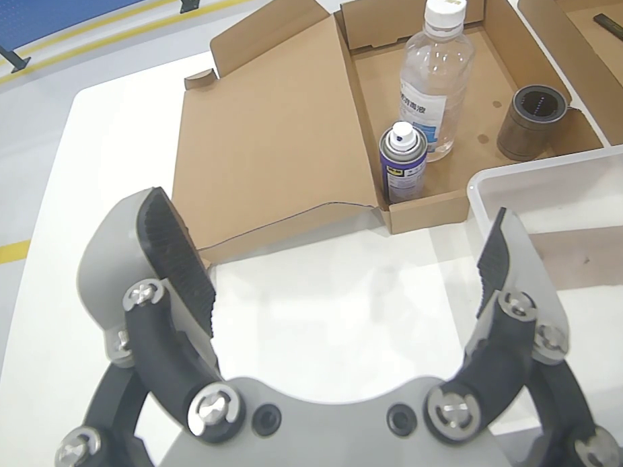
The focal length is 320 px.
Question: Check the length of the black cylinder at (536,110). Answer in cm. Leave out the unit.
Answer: 8.3

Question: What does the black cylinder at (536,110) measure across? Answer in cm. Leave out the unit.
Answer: 4.6

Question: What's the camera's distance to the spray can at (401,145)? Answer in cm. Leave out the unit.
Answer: 28.2

